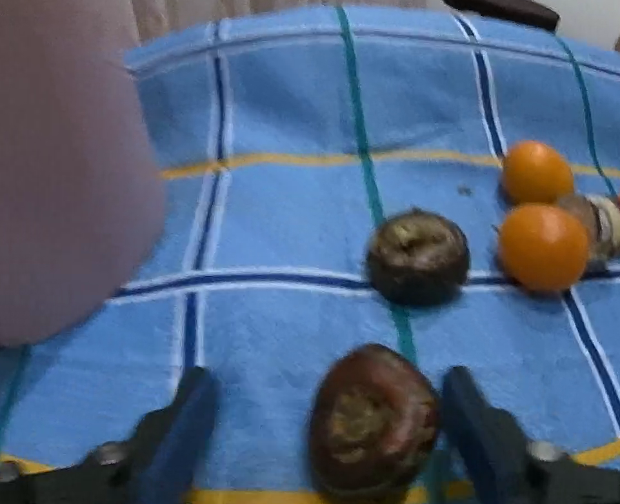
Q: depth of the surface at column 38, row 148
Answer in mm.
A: 102mm
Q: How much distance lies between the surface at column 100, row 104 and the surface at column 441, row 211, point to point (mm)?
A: 151mm
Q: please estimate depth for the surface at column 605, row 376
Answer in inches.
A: 4.6in
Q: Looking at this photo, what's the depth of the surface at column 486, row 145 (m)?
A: 0.201m
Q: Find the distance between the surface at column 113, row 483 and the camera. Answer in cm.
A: 6.3cm
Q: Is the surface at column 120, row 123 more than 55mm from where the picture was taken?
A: yes
